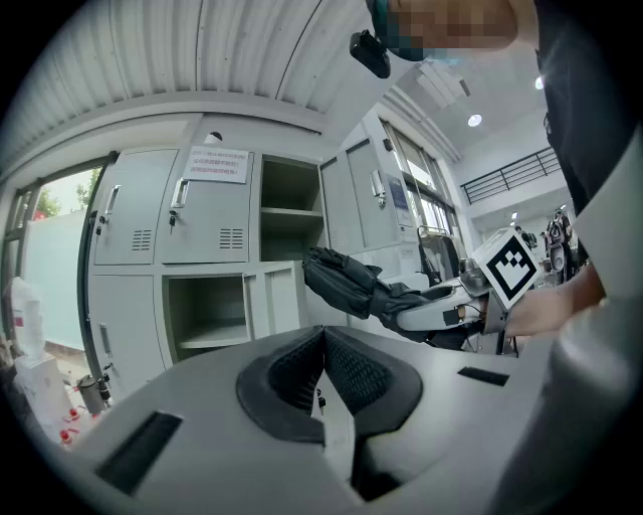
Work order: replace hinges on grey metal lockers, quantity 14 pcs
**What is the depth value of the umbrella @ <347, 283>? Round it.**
Roughly 24 cm from the viewpoint.

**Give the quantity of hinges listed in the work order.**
14 pcs

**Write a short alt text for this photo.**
Fisheye view of a folded black umbrella in front of open grey metal lockers, with a person and a marked gripper on the right.

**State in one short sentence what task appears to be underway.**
Someone seems to be using hand-held grippers to put a folded umbrella into a locker or take it out.

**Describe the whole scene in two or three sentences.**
A wide-angle view from a gripper shows a bank of grey metal lockers, some with their doors open and shelves visible. On the right, a person in dark clothing is beside another gripper device with a black-and-white square marker, next to a folded black umbrella. The room is bright, with a ribbed white ceiling, windows and a railing in the background.

